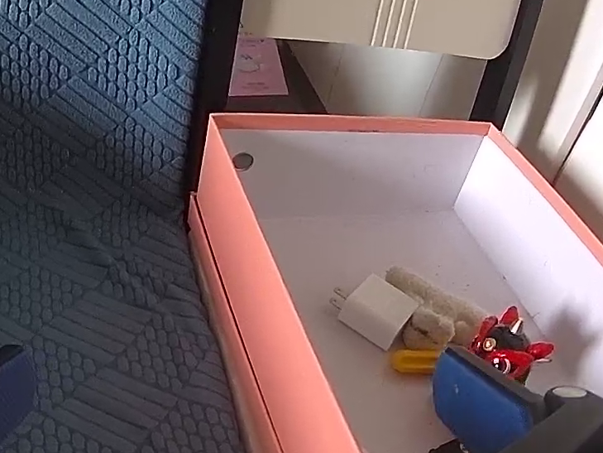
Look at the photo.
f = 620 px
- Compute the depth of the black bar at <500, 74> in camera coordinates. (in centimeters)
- 58.9 centimeters, roughly.
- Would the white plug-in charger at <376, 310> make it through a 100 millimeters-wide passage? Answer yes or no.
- yes
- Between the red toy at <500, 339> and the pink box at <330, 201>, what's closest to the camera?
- The red toy, by the look of it.
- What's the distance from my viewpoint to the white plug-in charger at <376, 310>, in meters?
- Approximately 0.482 meters.
